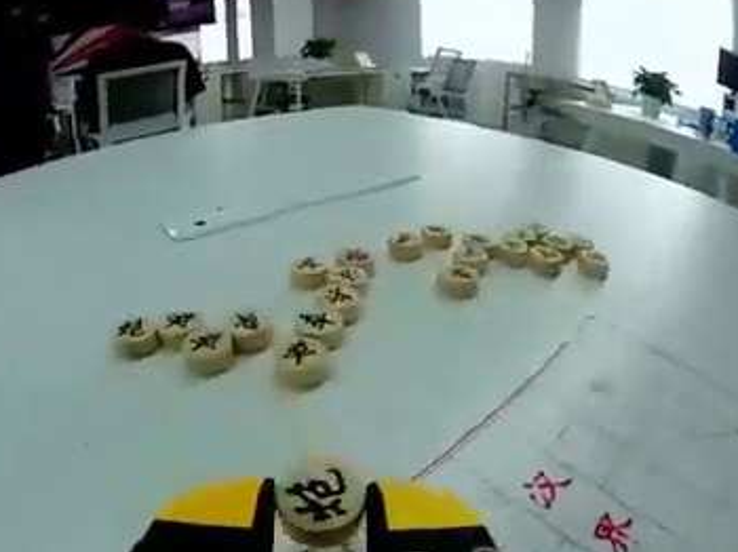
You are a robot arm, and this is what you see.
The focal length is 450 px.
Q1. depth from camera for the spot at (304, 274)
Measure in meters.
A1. I'd say 0.289 meters.

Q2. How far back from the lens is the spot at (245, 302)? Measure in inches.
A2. About 10.8 inches from the camera.

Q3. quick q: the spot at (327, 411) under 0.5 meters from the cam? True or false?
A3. true

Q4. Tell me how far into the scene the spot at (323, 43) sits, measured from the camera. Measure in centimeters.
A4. It's about 421.0 centimeters away.

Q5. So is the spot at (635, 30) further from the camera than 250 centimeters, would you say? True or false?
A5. true

